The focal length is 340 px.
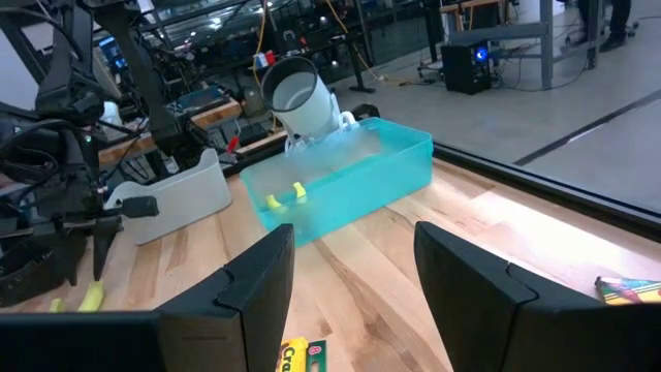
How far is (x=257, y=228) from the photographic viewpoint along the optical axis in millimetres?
504

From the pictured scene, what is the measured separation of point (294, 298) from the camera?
35.2 cm

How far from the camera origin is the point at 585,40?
3.02 m

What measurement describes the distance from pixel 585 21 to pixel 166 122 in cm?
383.4

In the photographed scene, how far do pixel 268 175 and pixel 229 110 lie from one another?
2.839 feet

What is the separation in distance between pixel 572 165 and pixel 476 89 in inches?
65.67

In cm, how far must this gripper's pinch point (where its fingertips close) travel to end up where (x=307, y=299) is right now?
25.8

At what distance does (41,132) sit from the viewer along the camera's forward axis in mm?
407

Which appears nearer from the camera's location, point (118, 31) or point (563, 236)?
point (563, 236)

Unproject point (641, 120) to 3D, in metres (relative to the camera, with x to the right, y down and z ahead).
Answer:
(1.921, -0.390, 2.045)

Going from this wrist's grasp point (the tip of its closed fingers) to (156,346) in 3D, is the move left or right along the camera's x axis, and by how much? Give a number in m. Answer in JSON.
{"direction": "left", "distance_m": 0.029}

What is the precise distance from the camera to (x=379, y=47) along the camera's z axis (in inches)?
177.06

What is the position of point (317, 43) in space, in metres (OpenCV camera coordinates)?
(-0.129, -1.697, 4.079)

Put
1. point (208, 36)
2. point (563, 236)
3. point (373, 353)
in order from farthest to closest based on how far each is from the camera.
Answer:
point (208, 36) > point (563, 236) > point (373, 353)

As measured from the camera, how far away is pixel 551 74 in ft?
9.52

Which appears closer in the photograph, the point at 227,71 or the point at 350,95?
the point at 227,71

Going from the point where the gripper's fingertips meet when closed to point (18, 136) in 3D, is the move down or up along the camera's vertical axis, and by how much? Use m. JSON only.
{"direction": "up", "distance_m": 0.072}

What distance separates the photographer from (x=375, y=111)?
0.80 metres

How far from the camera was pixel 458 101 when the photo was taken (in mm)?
3300

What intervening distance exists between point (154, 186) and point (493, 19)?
3.49 meters

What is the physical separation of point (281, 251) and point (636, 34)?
4927mm

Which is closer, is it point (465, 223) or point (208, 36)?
point (465, 223)

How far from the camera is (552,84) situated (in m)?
2.97

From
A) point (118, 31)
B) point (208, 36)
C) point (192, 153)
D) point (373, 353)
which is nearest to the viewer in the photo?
point (373, 353)

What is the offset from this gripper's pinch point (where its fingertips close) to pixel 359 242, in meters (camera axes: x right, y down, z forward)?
(0.027, 0.050, 0.293)

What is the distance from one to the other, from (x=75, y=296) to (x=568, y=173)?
213.4cm

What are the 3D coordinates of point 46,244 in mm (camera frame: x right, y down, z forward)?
(-358, 77, 425)
